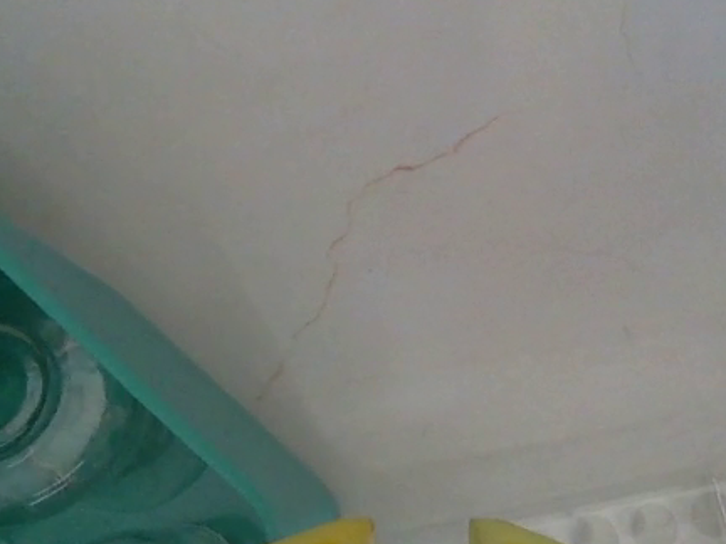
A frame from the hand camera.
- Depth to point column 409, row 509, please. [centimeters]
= 23.3
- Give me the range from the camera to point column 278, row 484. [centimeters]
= 14.8
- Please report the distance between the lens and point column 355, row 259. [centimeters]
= 26.4
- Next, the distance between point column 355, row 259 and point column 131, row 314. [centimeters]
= 8.5
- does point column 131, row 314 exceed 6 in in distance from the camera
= yes
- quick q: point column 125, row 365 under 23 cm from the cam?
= yes
